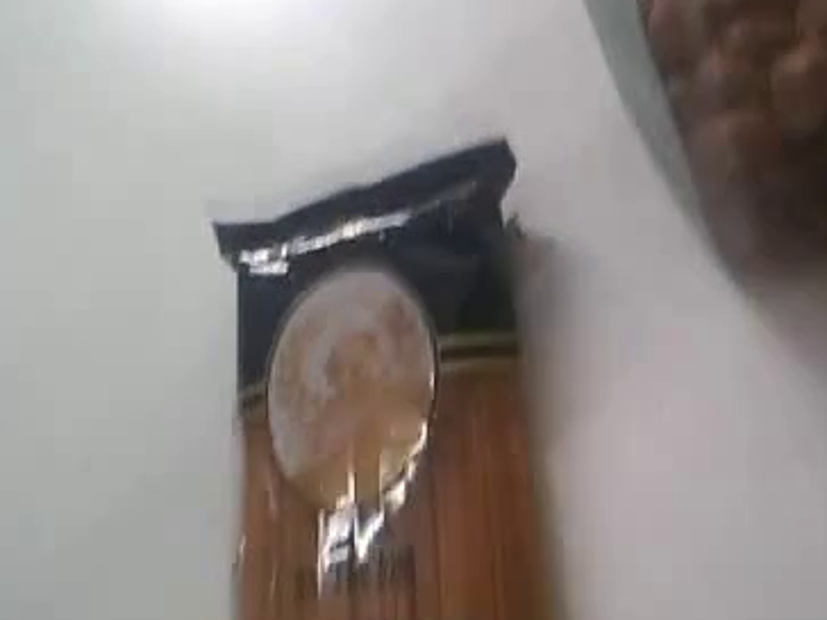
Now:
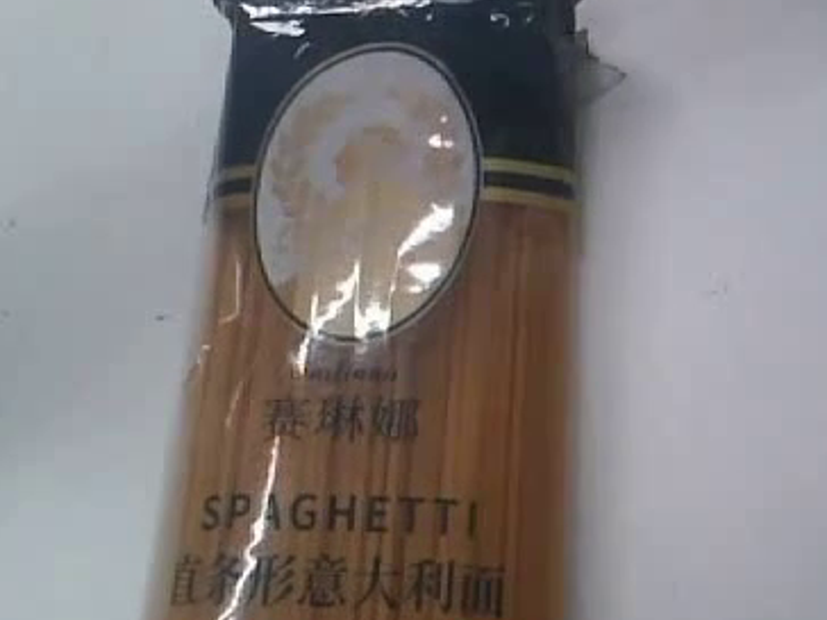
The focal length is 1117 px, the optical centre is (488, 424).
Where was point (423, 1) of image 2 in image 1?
[375, 226]
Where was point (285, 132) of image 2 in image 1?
[280, 352]
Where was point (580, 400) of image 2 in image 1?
[558, 524]
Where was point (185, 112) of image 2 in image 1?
[210, 348]
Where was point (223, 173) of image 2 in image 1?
[242, 393]
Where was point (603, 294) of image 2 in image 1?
[564, 430]
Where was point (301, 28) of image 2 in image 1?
[285, 267]
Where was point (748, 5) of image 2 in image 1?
[646, 170]
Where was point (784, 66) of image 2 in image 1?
[683, 213]
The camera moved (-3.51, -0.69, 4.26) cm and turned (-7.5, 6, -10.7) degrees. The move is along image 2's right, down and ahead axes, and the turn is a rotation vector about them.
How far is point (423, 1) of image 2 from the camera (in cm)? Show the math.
In image 1: (375, 226)
Lens distortion: small
Corrected for the turn = (375, 226) rotated by (7.5, -6, 10.7) degrees = (305, 37)
Disparity in x = 305 - 423 = -118 px
Pixels from centre = 305 - 488 = -183 px
Depth = (focal length * move right - pixels from centre * move ahead) / disparity = (1117 * (-3.51) - (-183) * 4.26) / (-118) = (-3920.67 - (-779.58)) / (-118) = -3141.09 / (-118) = 26.6 cm
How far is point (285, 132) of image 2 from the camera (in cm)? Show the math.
In image 1: (280, 352)
Lens distortion: small
Corrected for the turn = (280, 352) rotated by (7.5, -6, 10.7) degrees = (183, 149)
Disparity in x = 183 - 285 = -102 px
Pixels from centre = 183 - 488 = -305 px
Depth = (focal length * move right - pixels from centre * move ahead) / disparity = (1117 * (-3.51) - (-305) * 4.26) / (-102) = (-3920.67 - (-1299.3)) / (-102) = -2621.37 / (-102) = 25.7 cm
